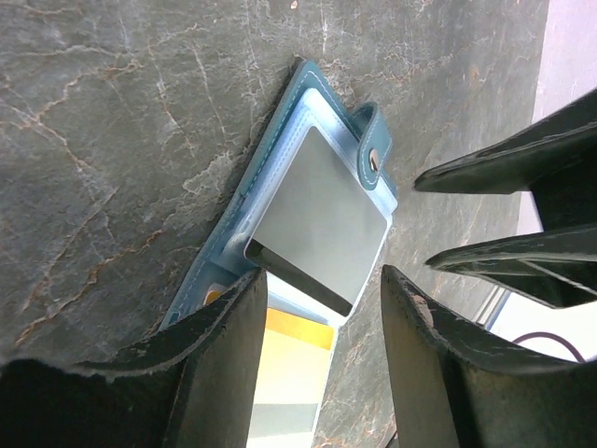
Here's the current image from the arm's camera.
Input: Give an estimate of the distance between the spot at pixel (122, 283) and the spot at pixel (310, 414). Measure in cm. Return JSON.
Output: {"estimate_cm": 11.1}
Input: From the camera's point of view, is the spot at pixel (86, 124) more than 5 cm away? Return JSON.
Output: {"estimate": true}
Input: Does the spot at pixel (150, 205) sit beyond the 23 cm mark from the camera? Return JSON.
Output: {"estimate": false}
Input: With the spot at pixel (191, 276) as zero, what's the depth of the spot at pixel (310, 414) in cm? Return JSON.
Output: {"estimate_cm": 5.1}
Input: is the spot at pixel (349, 206) more distant from the lens than the spot at pixel (13, 336)
Return JSON.
Output: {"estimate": true}
Input: In this picture, how far from the camera is the spot at pixel (122, 283) in cm? Return JSON.
Output: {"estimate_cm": 11.6}
